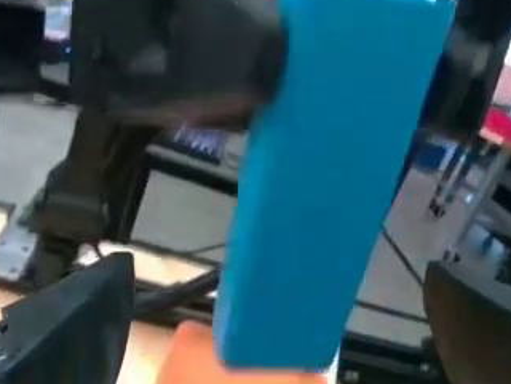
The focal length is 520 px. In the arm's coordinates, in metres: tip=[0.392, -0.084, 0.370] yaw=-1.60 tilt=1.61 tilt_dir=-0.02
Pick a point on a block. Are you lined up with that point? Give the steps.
Block: at (339, 154)
Spot straight below the gripper: below the image
Error right in the image ≈ -0.005 m
Error up in the image ≈ -0.013 m (as if seen from straight overhead; perspective puts the point's pixel above the landing spot)
Image right, in the arm's axes = (cos(yaw), sin(yaw)) = (cos(-1.60), sin(-1.60)) = (-0.029, -1.000)
Image up, in the arm's axes = (-sin(yaw), cos(yaw)) = (1.000, -0.029)
Move = error right × image right + error up × image up = -0.005 × (-0.029, -1.000) + (-0.013) × (1.000, -0.029) = (-0.013, 0.005) m
Target = tip + move = (0.392, -0.084) + (-0.013, 0.005) = (0.379, -0.079) m
Distance to move = √((-0.013)² + 0.005²) = 0.014 m
Lined up (within 0.02 m)? 0.014 < 0.02, so yes
